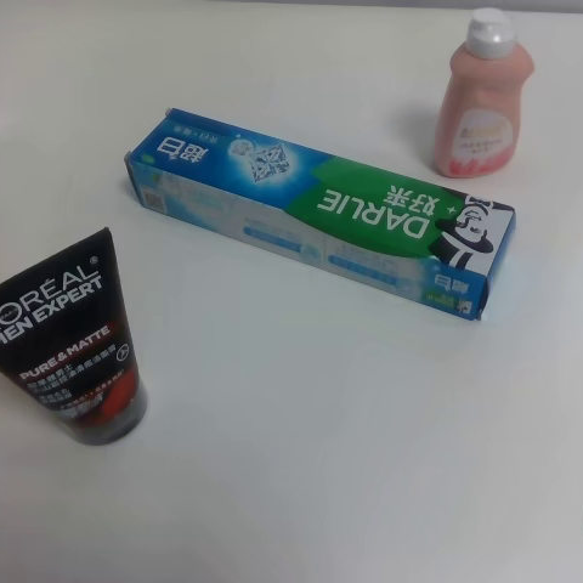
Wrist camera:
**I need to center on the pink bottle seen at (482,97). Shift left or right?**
right

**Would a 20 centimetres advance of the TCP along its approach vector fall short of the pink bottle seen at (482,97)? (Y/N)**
Y

